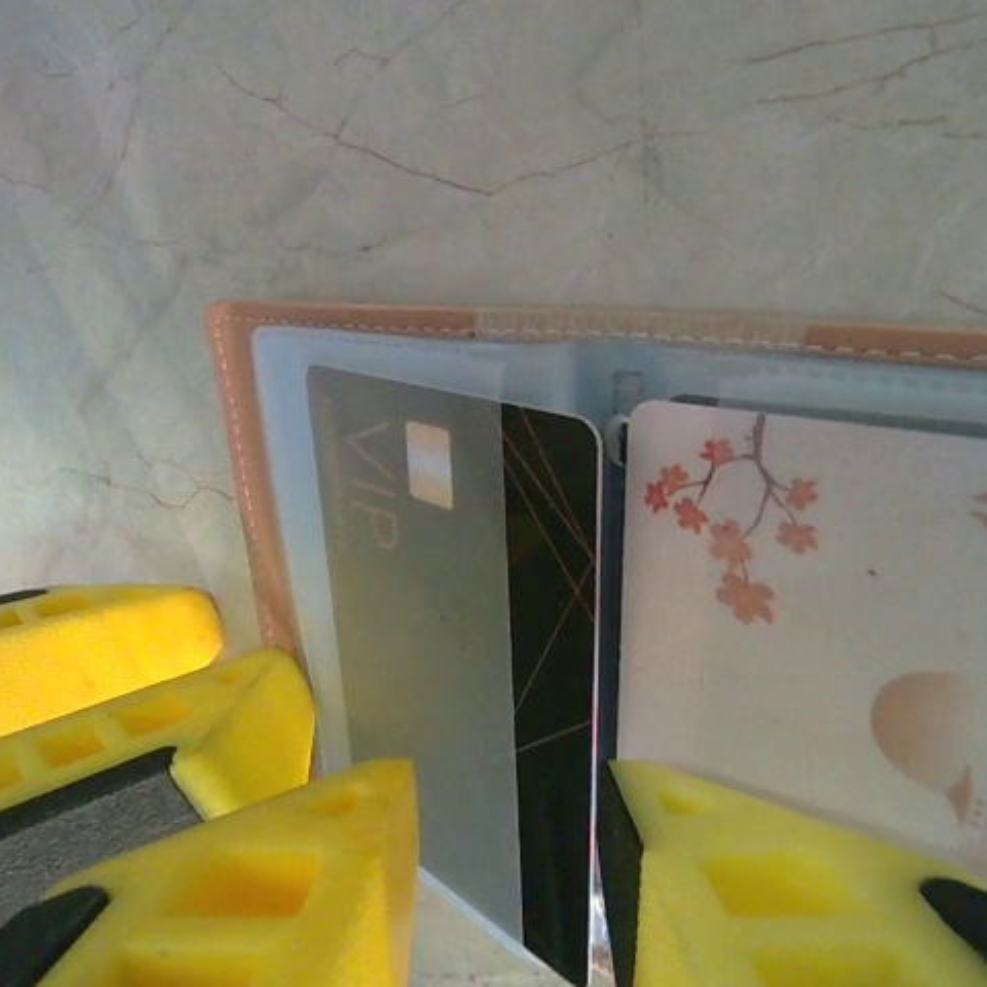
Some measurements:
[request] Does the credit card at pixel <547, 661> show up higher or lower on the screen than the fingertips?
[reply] higher
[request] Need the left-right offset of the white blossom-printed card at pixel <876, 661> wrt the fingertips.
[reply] 3.8 centimeters to the right
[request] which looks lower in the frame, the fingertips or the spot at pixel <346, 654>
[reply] the fingertips
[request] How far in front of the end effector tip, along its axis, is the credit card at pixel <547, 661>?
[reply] 1.8 centimeters
